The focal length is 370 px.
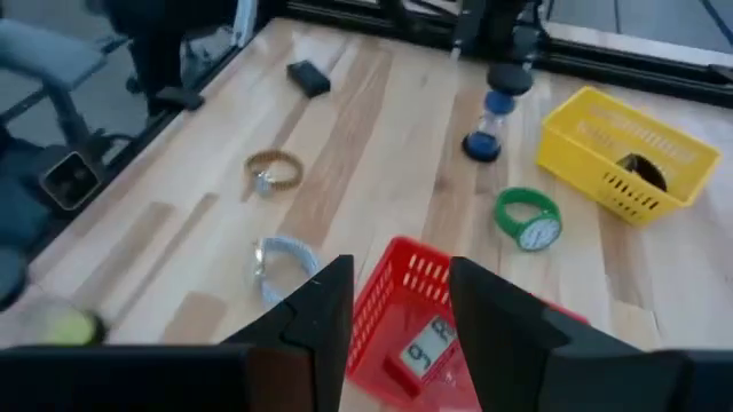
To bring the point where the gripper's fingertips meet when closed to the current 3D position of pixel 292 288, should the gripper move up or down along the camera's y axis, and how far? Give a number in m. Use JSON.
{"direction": "down", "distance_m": 0.050}

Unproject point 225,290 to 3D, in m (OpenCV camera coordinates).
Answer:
(-0.121, 0.068, 0.314)

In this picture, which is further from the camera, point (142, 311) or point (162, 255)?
point (162, 255)

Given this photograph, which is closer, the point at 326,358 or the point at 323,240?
the point at 326,358

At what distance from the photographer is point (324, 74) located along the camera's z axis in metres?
0.519

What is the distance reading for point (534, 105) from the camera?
507 millimetres

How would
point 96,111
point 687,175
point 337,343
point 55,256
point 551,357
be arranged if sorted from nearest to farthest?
point 551,357, point 337,343, point 55,256, point 687,175, point 96,111

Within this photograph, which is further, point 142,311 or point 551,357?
point 142,311

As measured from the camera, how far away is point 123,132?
15.95 inches

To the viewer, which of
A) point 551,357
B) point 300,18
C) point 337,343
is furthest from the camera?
point 300,18

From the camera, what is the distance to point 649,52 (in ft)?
1.966

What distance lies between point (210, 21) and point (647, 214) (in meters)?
0.671

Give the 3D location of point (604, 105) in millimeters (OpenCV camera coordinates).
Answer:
(278, -122, 436)

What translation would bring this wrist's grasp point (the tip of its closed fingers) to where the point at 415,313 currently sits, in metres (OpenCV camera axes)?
(0.029, 0.068, 0.201)

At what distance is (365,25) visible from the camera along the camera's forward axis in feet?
1.936

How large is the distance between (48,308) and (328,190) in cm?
25.3

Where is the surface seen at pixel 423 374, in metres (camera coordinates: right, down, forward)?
(0.040, 0.120, 0.269)

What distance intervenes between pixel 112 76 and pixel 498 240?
52.6cm

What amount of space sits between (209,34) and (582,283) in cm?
61.0

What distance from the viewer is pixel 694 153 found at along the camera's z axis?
39.0 centimetres

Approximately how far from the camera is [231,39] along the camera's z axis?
1.823ft

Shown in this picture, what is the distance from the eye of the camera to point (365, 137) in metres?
0.443

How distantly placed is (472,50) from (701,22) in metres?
2.881

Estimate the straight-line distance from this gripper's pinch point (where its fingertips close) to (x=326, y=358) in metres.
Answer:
0.044

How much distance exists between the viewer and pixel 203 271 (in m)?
0.323

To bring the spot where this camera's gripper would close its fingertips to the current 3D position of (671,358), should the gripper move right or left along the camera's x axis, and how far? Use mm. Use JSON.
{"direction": "right", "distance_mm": 20}

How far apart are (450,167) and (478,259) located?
11.9cm
